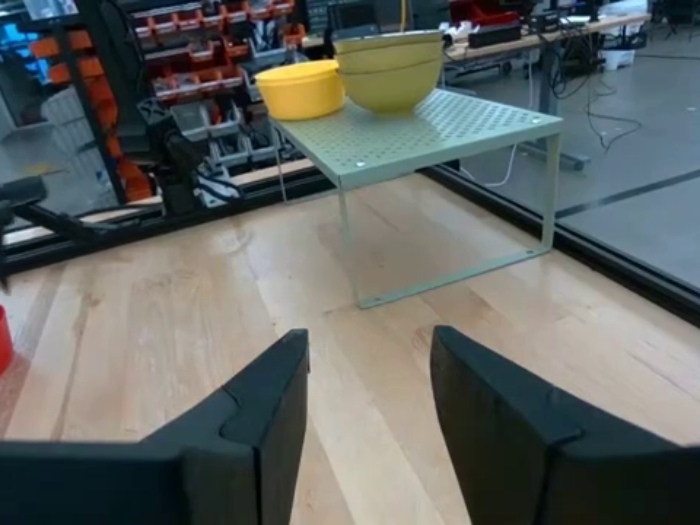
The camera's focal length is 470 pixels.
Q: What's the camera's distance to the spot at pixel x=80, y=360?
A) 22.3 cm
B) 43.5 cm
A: B) 43.5 cm
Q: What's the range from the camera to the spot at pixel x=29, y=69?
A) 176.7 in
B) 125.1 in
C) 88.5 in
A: A) 176.7 in
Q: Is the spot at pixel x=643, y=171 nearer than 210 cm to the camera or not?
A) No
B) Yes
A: A) No
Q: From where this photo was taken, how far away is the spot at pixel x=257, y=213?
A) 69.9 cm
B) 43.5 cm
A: A) 69.9 cm
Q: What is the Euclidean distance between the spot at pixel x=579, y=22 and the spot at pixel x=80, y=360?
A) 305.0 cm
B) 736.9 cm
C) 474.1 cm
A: A) 305.0 cm
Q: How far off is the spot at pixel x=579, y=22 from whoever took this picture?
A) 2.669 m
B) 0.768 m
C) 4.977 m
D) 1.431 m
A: A) 2.669 m
